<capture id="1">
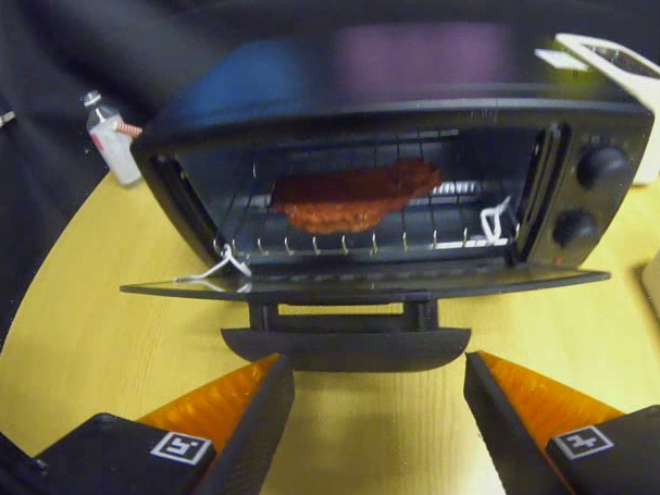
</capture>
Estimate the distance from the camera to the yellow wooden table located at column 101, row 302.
about 380 mm

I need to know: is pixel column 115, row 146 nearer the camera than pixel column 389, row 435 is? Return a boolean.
false

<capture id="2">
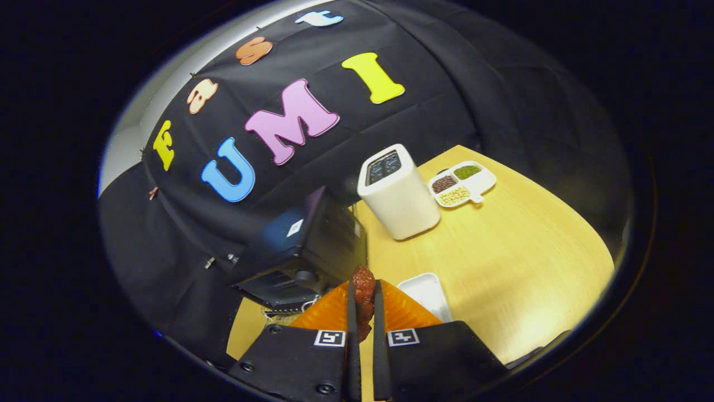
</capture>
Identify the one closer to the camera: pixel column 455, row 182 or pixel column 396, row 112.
pixel column 455, row 182

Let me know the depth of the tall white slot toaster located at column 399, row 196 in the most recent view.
about 319 mm

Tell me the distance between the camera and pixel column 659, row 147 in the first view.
about 271 mm

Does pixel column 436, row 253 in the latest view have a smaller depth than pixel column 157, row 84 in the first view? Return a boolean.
true

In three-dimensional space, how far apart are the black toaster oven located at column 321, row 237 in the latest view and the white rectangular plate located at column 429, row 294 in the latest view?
about 208 mm

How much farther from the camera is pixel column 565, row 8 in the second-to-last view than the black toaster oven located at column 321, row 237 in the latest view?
195 mm

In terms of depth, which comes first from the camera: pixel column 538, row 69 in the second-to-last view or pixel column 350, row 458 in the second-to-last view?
pixel column 538, row 69 in the second-to-last view

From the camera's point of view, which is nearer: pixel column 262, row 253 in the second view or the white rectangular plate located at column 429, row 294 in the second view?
the white rectangular plate located at column 429, row 294 in the second view

